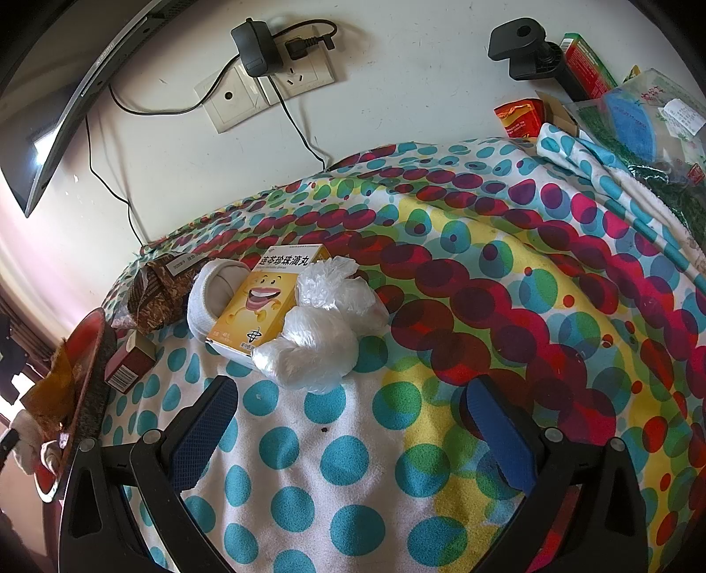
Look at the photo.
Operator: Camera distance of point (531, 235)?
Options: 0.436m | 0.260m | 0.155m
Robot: 0.155m
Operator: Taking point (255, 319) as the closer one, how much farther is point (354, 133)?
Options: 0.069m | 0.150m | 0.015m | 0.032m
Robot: 0.150m
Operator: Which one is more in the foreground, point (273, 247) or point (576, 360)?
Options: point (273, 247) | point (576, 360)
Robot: point (576, 360)
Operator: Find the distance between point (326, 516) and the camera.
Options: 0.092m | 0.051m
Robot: 0.092m
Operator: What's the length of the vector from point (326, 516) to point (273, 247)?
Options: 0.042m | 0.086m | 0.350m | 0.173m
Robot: 0.173m
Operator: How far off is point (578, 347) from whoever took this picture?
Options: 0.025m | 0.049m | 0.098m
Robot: 0.098m
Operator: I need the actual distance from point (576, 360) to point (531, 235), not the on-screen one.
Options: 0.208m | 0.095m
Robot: 0.095m
